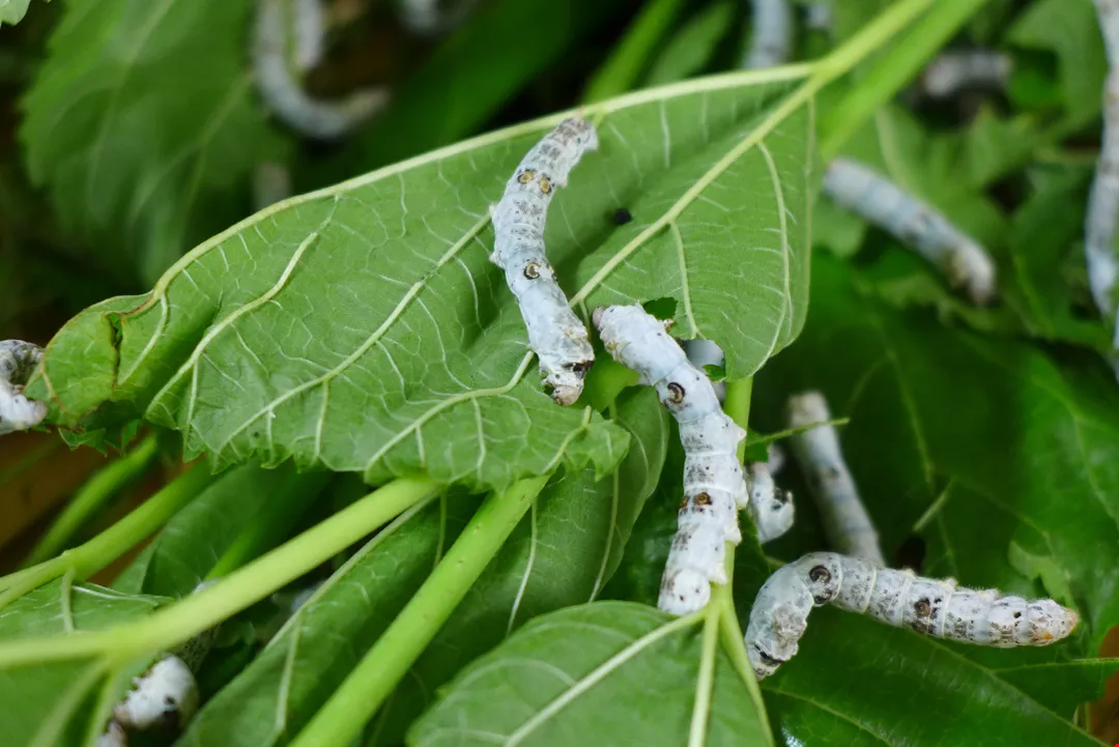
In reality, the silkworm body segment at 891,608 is 8 mm wide.
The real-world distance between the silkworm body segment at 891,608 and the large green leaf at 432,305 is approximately 87 mm.
